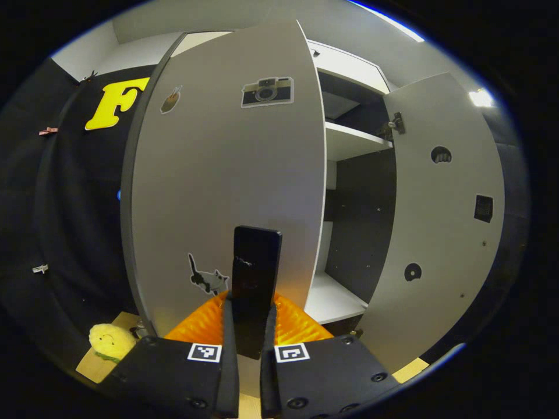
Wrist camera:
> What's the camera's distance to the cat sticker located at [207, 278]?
13.4 cm
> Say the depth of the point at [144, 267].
12.7 cm
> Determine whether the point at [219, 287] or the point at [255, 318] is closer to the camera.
The point at [255, 318]
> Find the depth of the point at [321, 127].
13.2 cm
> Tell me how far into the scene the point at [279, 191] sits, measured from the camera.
13.4 cm
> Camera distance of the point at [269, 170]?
13.4 cm
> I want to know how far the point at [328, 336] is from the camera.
7.2 cm
